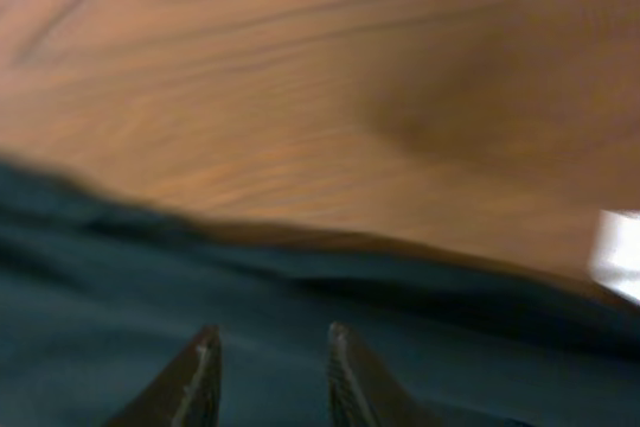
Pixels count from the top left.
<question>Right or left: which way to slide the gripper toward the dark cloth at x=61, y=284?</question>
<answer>left</answer>
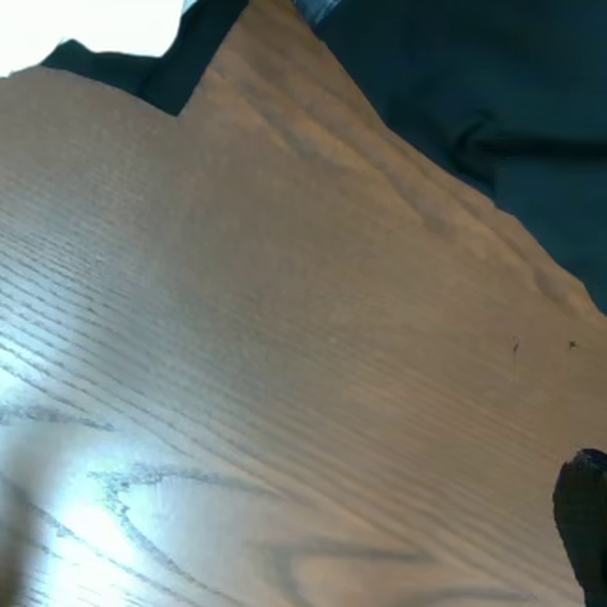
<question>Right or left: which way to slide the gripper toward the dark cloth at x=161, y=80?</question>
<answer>left</answer>
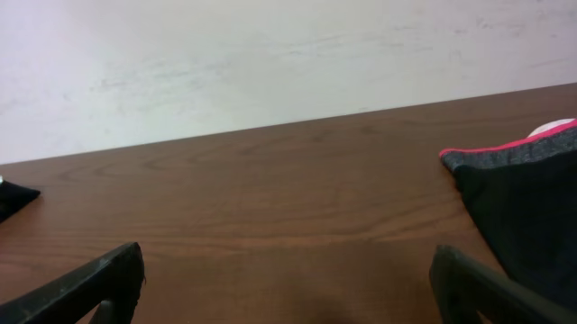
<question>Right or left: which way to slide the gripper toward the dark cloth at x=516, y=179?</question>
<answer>right</answer>
